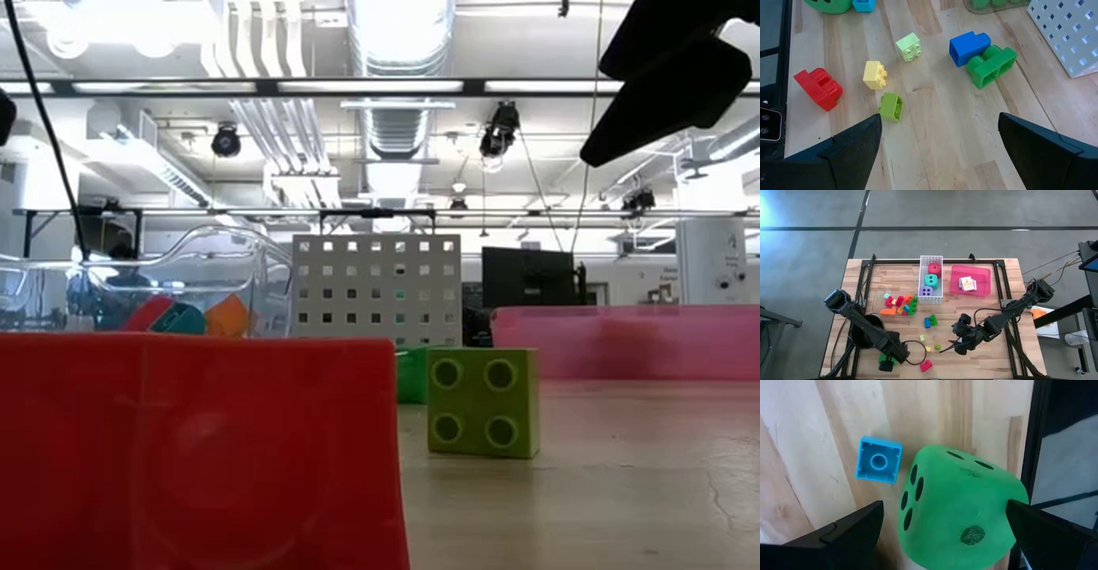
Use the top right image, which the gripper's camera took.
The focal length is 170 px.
Query: How deep is the olive-green brick seen at (891, 107) relative to the fingertips, in the gripper's pointing direction (centimeters)? Roughly is fine. Just the number.
Result: 10
Query: Must the jaws be moved left so they line up with the red brick seen at (818, 88)? Yes or no?
Result: Yes
Query: What direction, left or right, puts the gripper in line with the olive-green brick seen at (891, 107)?
Result: left
Query: How much should the end effector move right or left, up or down, and forward or back to get to the blue brick seen at (968, 47) (centimeters)? Roughly is fine.
Result: right: 5 / up: 3 / forward: 16
Query: Based on the wrist camera image, which vertical direction must the end effector shift to point directly at the pale green brick seen at (909, 47)?
Result: up
Query: What is the depth gap between the gripper fingertips and the pale green brick seen at (909, 47), along the approach direction only (centimeters)? Roughly is fine. Just the number.
Result: 17
Query: The pale green brick seen at (909, 47), left or right of the fingertips, and how much (centimeters)? Roughly is fine.
Result: left: 4
Query: What forward distance along the tool axis separates the fingertips from the yellow brick seen at (875, 75) (centimeters)? Roughly is fine. Just the number.
Result: 14
